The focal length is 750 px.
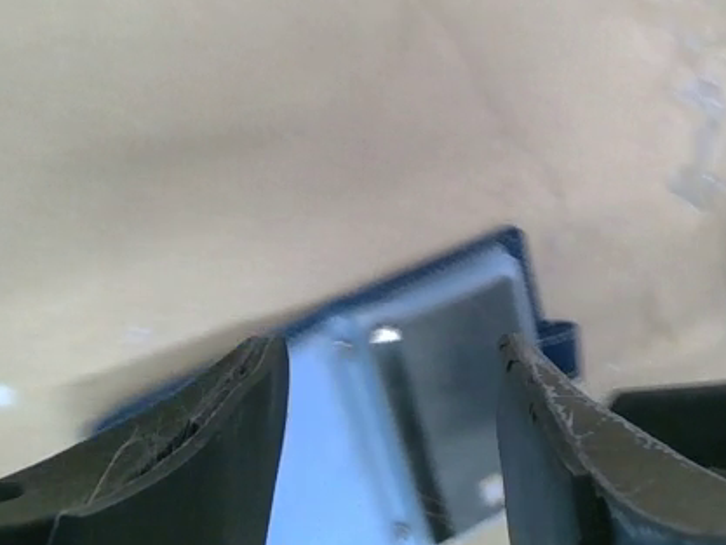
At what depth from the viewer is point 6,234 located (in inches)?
7.93

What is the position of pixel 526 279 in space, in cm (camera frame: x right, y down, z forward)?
(6.2, 0.3, 27.7)

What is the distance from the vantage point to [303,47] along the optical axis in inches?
8.89

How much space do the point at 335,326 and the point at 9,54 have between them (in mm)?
116

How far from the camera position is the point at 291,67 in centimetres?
22.6

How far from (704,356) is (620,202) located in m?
0.09

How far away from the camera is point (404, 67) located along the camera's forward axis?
0.24m

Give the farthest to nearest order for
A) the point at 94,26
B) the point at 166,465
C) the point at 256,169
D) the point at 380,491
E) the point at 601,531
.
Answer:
the point at 380,491, the point at 256,169, the point at 94,26, the point at 166,465, the point at 601,531

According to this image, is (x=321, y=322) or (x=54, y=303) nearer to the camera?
(x=54, y=303)

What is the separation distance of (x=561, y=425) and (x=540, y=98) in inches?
7.66

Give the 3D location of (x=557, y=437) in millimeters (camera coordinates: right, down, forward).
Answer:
(24, 20, 91)

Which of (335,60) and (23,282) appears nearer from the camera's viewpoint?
(23,282)

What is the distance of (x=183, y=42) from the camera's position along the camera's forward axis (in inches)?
8.31

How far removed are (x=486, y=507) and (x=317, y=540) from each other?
0.06 metres

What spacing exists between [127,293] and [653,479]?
170mm

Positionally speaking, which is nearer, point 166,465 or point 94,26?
point 166,465

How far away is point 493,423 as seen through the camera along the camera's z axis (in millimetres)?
262

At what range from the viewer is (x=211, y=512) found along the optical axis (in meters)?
0.10

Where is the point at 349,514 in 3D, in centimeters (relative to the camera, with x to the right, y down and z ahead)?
(-0.4, 7.8, 24.7)

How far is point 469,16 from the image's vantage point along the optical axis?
0.25 metres

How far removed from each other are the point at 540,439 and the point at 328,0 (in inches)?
6.76

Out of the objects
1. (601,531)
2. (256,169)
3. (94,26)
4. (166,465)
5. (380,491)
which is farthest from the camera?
(380,491)

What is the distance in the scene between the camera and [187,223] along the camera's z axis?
221 millimetres
